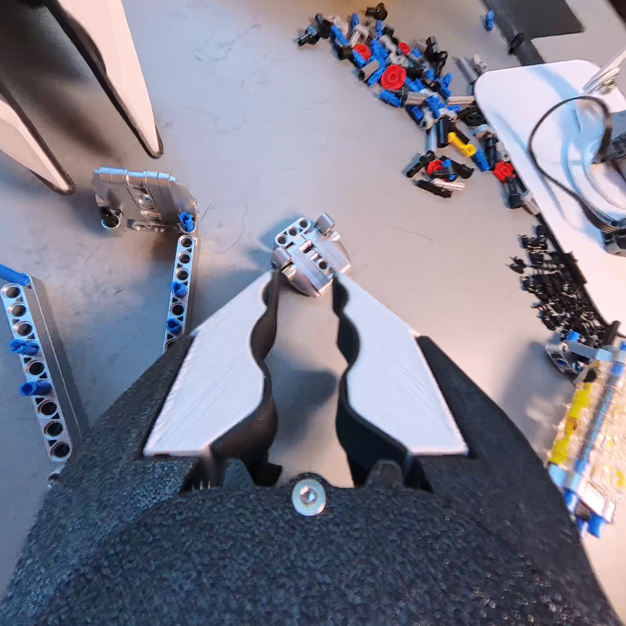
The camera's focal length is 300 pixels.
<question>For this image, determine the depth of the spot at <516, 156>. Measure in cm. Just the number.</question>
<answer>21.9</answer>
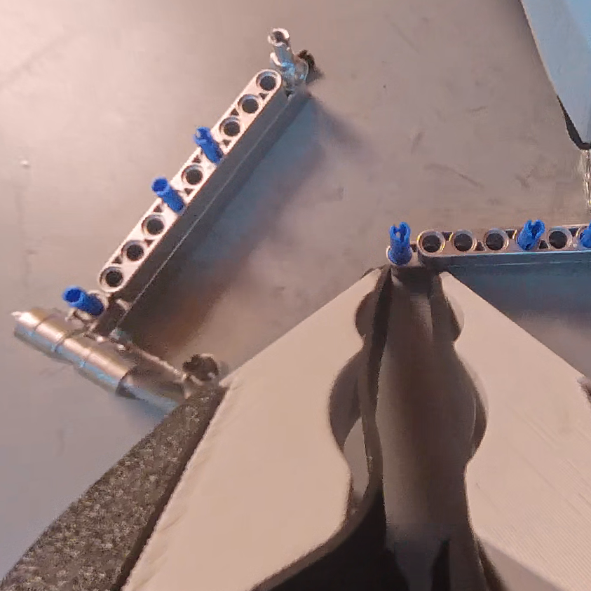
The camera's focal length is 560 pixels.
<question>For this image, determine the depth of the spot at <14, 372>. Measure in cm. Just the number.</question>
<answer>16.7</answer>
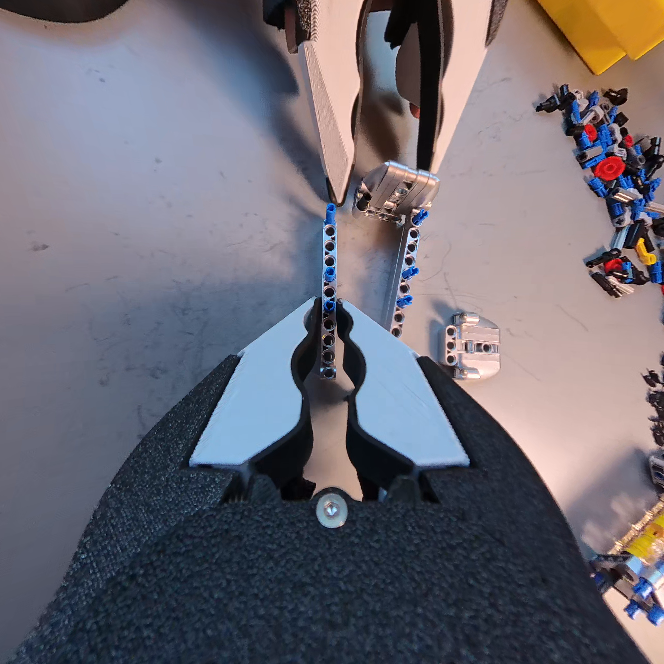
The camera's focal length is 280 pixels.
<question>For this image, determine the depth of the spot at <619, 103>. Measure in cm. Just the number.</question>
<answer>21.7</answer>
